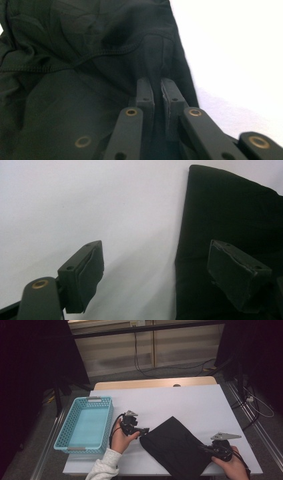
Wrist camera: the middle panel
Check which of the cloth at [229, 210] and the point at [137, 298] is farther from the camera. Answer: cloth at [229, 210]
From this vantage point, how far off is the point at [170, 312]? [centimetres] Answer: 12.4
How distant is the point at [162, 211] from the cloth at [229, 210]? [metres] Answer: 0.094
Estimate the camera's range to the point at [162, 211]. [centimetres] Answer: 17.3
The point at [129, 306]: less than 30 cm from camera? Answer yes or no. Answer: yes
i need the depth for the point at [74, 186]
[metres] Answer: 0.162
